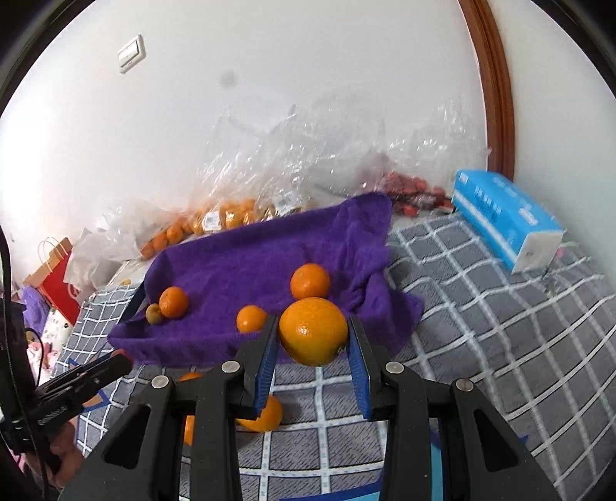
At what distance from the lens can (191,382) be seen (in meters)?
0.071

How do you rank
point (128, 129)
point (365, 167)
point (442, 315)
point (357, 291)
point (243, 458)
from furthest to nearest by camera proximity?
point (128, 129)
point (365, 167)
point (357, 291)
point (442, 315)
point (243, 458)

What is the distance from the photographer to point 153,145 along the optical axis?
1.397 feet

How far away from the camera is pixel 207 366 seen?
200 mm

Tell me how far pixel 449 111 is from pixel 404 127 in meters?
0.112

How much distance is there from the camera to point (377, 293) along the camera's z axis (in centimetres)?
19.2

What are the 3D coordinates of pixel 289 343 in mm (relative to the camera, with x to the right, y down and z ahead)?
(-11, 37, 103)

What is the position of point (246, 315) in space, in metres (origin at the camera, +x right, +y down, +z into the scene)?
(-0.061, 0.049, 0.208)

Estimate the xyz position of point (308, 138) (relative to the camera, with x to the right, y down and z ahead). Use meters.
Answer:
(-0.007, -0.184, 0.319)

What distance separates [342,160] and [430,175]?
169 mm

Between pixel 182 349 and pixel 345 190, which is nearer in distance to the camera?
pixel 182 349

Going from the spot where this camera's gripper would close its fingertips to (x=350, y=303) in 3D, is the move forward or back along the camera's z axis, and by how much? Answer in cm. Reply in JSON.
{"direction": "forward", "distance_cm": 9.1}

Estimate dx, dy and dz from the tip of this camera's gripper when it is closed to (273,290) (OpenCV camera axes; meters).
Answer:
(-0.046, -0.004, 0.138)

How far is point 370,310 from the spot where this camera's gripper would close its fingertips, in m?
0.068

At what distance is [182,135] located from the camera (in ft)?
1.373

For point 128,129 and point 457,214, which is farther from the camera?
point 128,129

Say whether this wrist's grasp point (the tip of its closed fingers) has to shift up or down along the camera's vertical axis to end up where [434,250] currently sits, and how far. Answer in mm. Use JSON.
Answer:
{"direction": "up", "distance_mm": 51}

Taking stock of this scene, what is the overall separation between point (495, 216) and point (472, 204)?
5.1 cm

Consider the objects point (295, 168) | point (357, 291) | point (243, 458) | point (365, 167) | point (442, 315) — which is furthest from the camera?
point (295, 168)

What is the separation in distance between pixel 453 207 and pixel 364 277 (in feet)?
0.759

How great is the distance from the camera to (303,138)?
1.055 ft

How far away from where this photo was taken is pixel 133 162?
0.444 m

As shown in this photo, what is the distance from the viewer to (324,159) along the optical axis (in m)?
0.324

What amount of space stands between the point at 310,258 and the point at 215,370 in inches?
9.04

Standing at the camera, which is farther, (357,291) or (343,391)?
(357,291)

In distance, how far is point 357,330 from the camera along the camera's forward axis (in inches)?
4.06

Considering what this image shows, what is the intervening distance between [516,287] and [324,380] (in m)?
0.211
